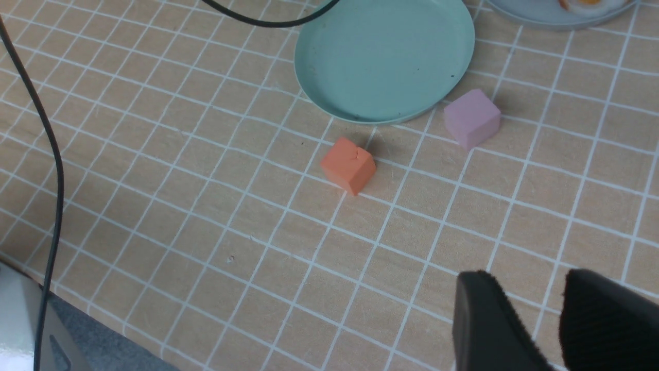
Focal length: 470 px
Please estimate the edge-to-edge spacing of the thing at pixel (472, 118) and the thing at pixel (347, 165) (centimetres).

7.4

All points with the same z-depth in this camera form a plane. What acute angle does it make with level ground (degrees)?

28

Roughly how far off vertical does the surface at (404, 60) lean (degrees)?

90

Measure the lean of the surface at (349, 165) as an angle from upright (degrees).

87

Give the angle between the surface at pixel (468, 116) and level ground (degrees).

0

